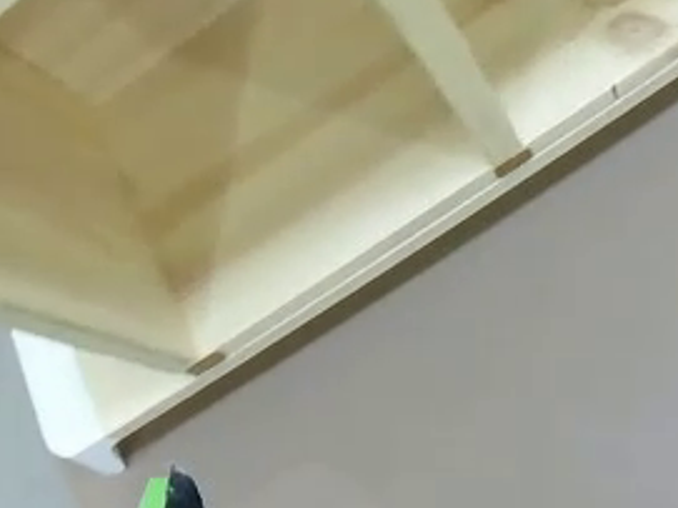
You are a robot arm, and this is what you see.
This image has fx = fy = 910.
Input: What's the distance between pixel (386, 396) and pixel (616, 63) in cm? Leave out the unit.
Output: 21.6
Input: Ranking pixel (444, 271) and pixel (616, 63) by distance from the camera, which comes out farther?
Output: pixel (444, 271)
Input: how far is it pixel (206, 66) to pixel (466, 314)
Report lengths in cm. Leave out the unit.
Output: 20.4
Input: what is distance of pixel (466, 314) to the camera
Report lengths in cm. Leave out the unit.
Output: 49.0
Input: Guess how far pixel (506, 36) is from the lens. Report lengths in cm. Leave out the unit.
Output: 44.5
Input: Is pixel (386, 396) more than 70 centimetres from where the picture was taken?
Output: No
